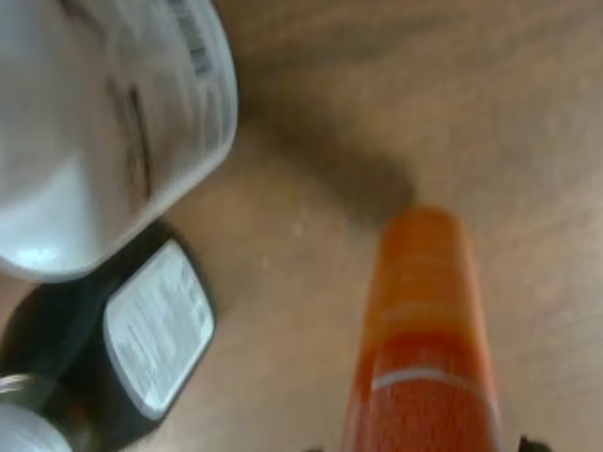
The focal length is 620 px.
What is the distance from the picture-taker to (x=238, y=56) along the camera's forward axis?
0.195 metres

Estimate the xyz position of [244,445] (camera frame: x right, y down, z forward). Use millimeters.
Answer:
(-22, 87, 249)

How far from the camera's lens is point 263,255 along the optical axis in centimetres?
21.8

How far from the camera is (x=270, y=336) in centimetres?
22.9

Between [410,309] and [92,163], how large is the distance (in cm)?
6.1

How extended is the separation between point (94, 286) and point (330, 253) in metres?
0.075

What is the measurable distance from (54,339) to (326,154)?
0.094 m

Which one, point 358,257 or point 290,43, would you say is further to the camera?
point 358,257

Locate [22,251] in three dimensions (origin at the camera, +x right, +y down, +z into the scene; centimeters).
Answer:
(-4.9, 0.5, 11.8)

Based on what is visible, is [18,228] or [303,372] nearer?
[18,228]

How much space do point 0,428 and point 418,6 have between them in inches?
5.82

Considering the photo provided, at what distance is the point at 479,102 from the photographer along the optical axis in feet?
0.607

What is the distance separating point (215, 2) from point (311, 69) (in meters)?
0.033

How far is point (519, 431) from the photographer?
0.224 meters

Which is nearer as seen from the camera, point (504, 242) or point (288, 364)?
point (504, 242)

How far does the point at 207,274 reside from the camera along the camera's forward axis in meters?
0.224

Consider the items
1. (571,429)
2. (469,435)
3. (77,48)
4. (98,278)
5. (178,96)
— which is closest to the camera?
(469,435)

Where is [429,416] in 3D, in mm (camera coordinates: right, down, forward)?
(18, 27, 85)

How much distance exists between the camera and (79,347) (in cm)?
16.0

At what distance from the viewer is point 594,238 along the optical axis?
0.192 m

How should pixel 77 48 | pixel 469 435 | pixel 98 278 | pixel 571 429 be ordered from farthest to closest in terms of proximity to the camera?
pixel 571 429 → pixel 98 278 → pixel 77 48 → pixel 469 435

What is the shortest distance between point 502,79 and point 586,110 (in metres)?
0.027

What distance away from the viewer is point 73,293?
17.2cm
